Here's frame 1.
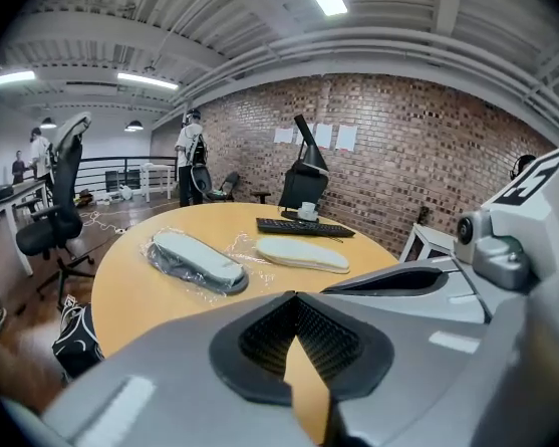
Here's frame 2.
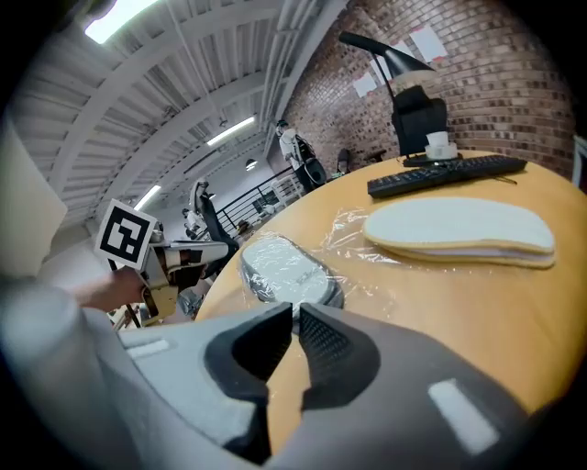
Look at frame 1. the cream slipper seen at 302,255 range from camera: 402 mm.
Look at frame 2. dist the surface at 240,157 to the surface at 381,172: 5467 mm.
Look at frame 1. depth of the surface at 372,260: 481 mm.
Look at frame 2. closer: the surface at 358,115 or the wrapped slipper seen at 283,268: The wrapped slipper seen at 283,268.
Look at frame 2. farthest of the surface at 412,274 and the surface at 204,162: The surface at 204,162.
